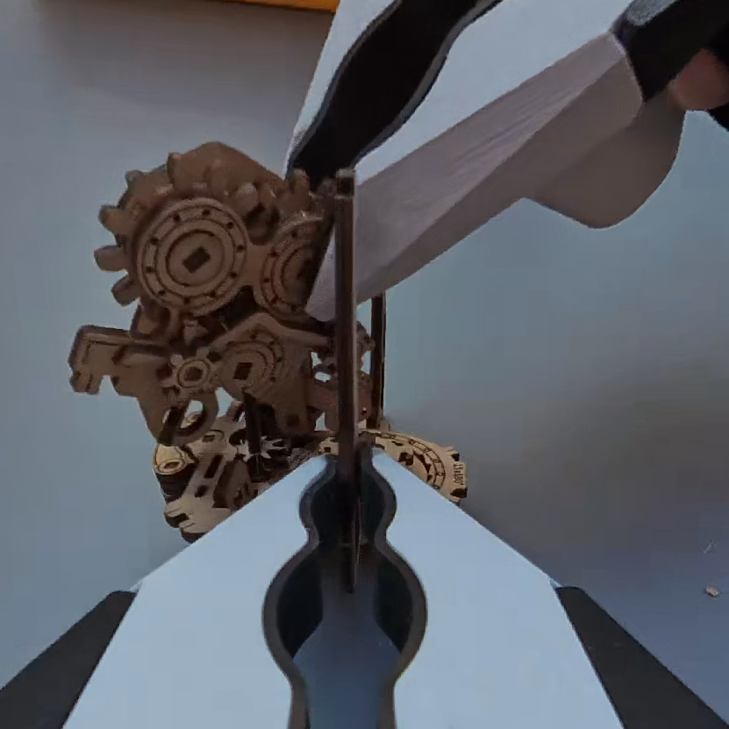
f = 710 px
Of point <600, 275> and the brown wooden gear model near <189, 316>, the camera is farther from point <600, 275>.
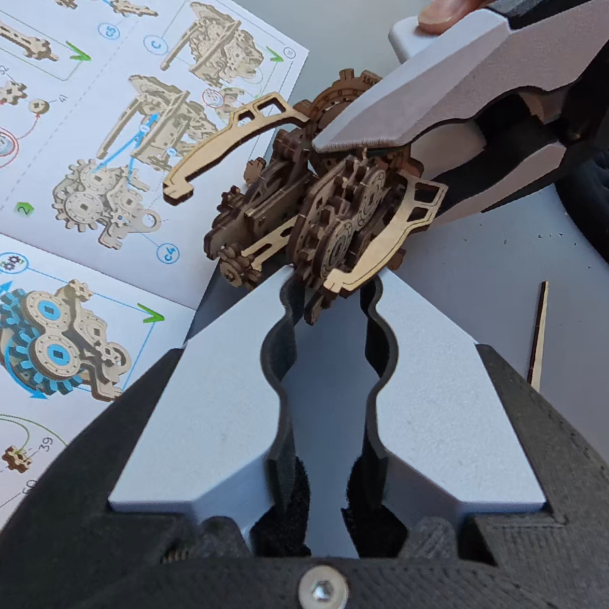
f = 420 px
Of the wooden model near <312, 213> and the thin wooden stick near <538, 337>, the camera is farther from the thin wooden stick.
